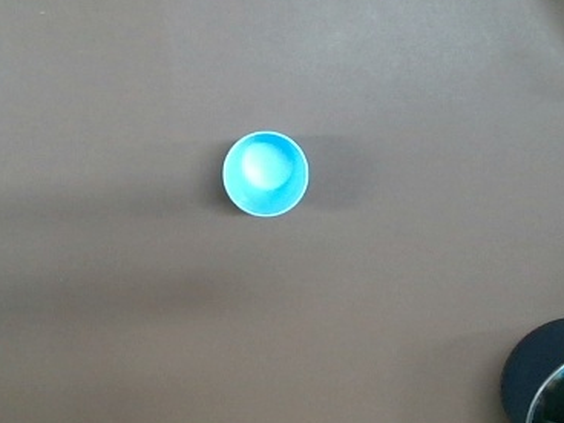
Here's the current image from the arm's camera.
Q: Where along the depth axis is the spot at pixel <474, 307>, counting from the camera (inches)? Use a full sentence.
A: The spot at pixel <474, 307> appears at a camera distance of 25.2 inches.
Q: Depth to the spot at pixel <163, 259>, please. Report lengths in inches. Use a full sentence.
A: The spot at pixel <163, 259> has a depth from the camera of 24.7 inches.
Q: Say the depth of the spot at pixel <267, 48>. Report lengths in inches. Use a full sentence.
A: From the viewpoint of this photo, the spot at pixel <267, 48> is 23.1 inches away.
